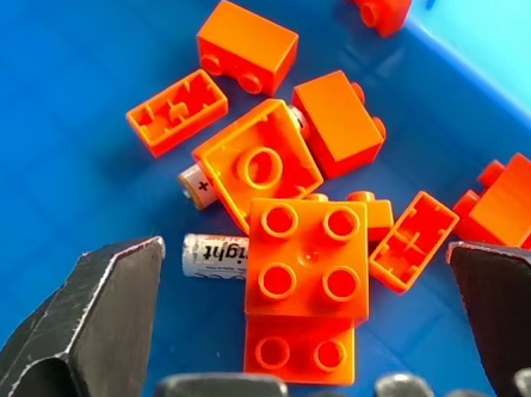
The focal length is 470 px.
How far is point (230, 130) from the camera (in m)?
0.15
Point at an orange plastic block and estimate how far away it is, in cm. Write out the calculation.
Location: (245, 47)
Edge pixels: (231, 77), (261, 17)
Size in pixels = sqrt((261 - 231)^2 + (77 - 17)^2) = 67 px
True size ≈ 2.4 cm
Depth = focal length * true size / size in pixels = 470 * 2.4 / 67 = 16.8 cm
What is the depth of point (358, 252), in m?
0.12
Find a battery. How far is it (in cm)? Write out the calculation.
Location: (210, 255)
Edge pixels: (213, 278), (216, 235)
Size in pixels = sqrt((216 - 213)^2 + (278 - 235)^2) = 43 px
True size ≈ 1.4 cm
Depth = focal length * true size / size in pixels = 470 * 1.4 / 43 = 15.3 cm
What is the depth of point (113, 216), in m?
0.17
